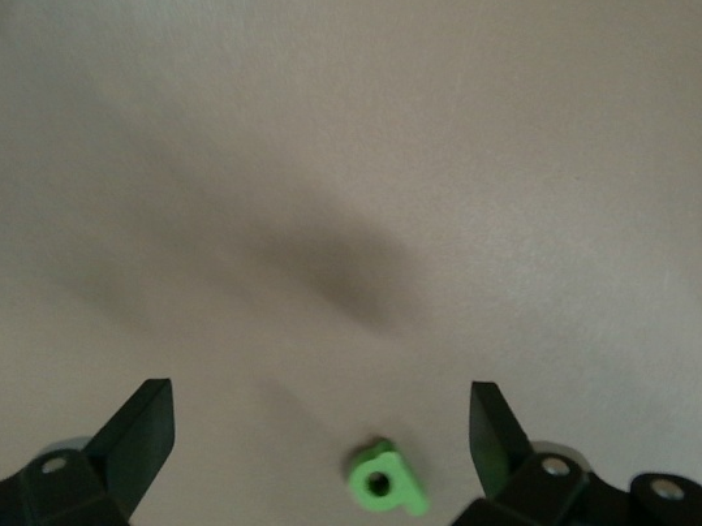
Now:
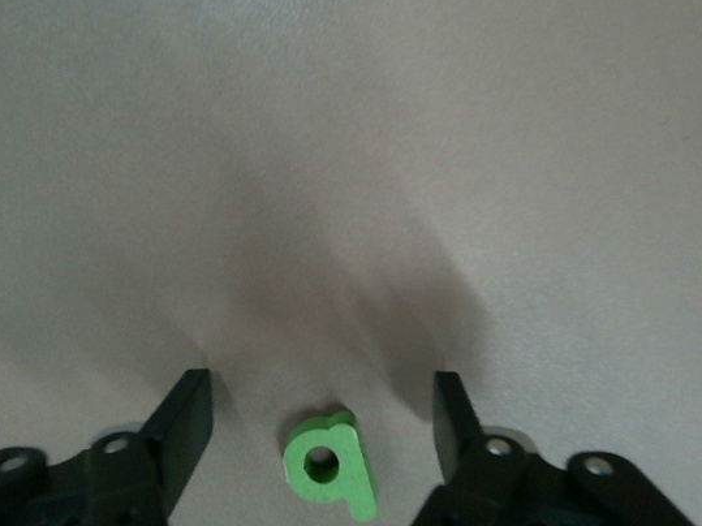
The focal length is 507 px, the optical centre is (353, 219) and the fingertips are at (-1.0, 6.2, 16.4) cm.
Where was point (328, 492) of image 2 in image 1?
[388, 501]
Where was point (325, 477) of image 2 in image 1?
[384, 492]
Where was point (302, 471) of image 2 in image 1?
[364, 492]
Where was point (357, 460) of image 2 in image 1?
[404, 473]
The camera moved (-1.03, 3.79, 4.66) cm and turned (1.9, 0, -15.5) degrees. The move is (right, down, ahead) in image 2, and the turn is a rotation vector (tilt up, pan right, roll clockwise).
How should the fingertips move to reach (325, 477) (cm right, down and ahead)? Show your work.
Match in image 1: (384, 492)
Lens distortion: small
Without the rotation = (384, 492) rotated by (-1.9, 0, 15.5) degrees = (307, 512)
Parallax in y = 512 - 477 = 35 px
Pixels from centre = 512 - 219 = 293 px
Depth = (focal length * move down - pixels from centre * move ahead) / parallax = (507 * 3.79 - 293 * 4.66) / 35 = (1921.53 - 1365.38) / 35 = 556.15 / 35 = 15.9 cm
Right of the camera = (x - centre x) * depth / focal length = (325 - 353) * 15.9 / 507 = -0.9 cm
Down from the camera = (y - centre y) * depth / focal length = (477 - 219) * 15.9 / 507 = 8.1 cm
From the fingertips = (right, down, depth) - fingertips = (-0.9, 8.1, 15.9) - (-1.0, 6.2, 16.4) = (0.1, 1.9, -0.5) cm
Between the fingers? maybe
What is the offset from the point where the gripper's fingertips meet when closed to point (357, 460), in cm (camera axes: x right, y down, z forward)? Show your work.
Match in image 1: (404, 473)
Lens distortion: small, but there's too little parallax to triangulate reliably
Depth ~ 14.7 cm
Right of the camera = (x - centre x) * depth / focal length = (357 - 353) * 14.7 / 507 = 0.1 cm
Down from the camera = (y - centre y) * depth / focal length = (460 - 219) * 14.7 / 507 = 7.0 cm
From the fingertips = (right, down, depth) - fingertips = (0.1, 7.0, 14.7) - (-1.0, 6.2, 16.4) = (1.1, 0.8, -1.7) cm
Between the fingers? yes
